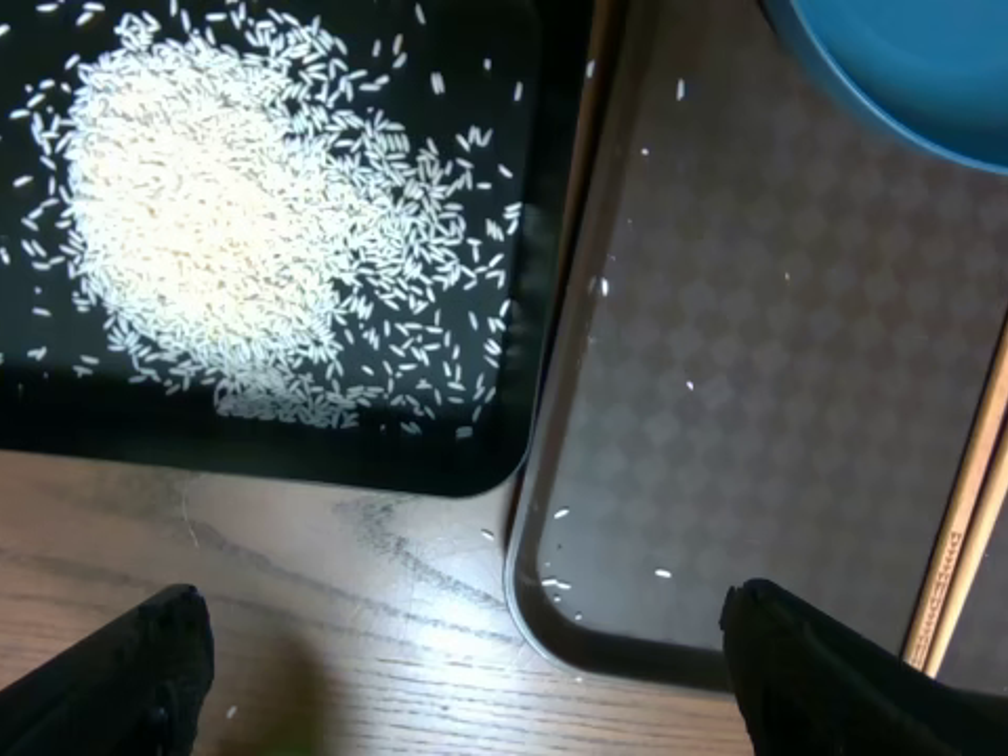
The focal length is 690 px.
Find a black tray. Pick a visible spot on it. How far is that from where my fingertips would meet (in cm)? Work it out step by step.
Where the fingertips would meet: pixel (455, 621), depth ~ 9.5 cm
Black tray: pixel (773, 358), depth ~ 26.7 cm
Ahead = object depth - fingertip depth = 26.7 - 9.5 = 17.2 cm
Right of the fingertips ~ 12.3 cm
Down from the fingertips ~ -4.2 cm
Straight-line distance = sqrt(ahead**2 + right**2 + down**2) = sqrt(17.2**2 + 12.3**2 + (-4.2)**2) = 21.6 cm
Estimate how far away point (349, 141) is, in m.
0.246
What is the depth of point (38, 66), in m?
0.238
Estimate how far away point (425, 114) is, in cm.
24.5
